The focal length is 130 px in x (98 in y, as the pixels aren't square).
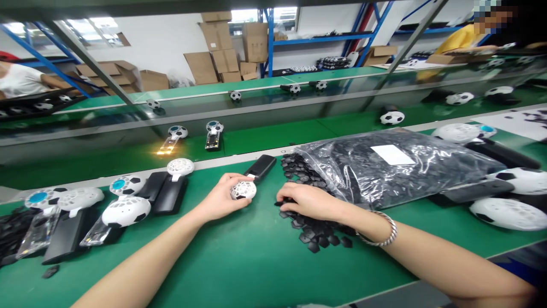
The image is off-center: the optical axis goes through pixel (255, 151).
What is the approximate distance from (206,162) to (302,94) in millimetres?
844

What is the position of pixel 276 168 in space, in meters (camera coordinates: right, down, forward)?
(0.059, 0.062, 0.372)

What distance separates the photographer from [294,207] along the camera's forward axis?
0.26 meters

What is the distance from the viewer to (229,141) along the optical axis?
20.06 inches

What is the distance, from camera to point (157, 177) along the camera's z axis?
0.35 metres

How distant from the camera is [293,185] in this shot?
0.891ft

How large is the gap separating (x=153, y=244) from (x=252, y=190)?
184mm

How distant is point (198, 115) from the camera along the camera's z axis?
67.4 cm

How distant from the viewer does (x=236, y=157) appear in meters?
0.43

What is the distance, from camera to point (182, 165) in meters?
0.34

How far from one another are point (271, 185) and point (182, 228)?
0.20m

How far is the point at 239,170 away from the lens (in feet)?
1.23

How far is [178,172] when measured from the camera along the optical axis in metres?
0.34

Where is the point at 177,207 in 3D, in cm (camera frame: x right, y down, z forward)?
(-17.3, 16.2, 29.5)

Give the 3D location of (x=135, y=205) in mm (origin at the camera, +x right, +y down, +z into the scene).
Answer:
(-219, 129, 243)

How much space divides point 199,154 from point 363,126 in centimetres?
65.4
